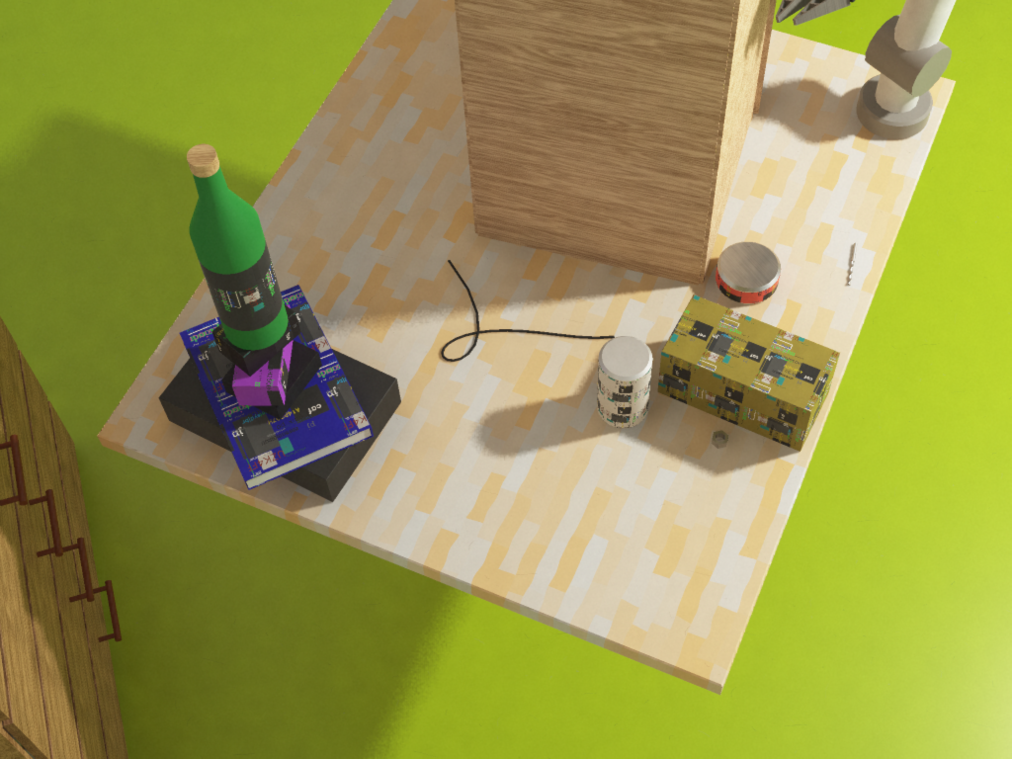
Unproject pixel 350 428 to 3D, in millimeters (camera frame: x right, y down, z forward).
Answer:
(-191, 60, 1780)

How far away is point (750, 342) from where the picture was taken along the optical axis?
1.807m

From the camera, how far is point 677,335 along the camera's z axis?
181.6 centimetres

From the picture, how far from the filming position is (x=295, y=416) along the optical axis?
1.792 metres

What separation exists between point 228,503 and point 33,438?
39.8 cm

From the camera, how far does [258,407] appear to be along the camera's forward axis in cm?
179.5

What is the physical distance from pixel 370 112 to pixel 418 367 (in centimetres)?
46.2

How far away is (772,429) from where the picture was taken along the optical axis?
182.3 centimetres

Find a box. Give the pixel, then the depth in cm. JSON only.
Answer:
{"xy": [746, 372], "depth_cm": 178.4}

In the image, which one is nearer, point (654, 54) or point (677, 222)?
point (654, 54)

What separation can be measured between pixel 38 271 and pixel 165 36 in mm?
651

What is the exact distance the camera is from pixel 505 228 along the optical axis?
78.79 inches

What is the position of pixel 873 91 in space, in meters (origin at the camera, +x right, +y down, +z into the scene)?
(0.532, -0.417, 2.104)

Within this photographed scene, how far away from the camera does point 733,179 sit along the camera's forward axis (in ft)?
6.796

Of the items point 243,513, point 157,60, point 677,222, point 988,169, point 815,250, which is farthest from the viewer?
point 157,60

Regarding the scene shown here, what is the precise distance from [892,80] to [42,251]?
167.7cm

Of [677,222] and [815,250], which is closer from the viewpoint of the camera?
[677,222]

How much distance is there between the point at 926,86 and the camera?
202.8 cm
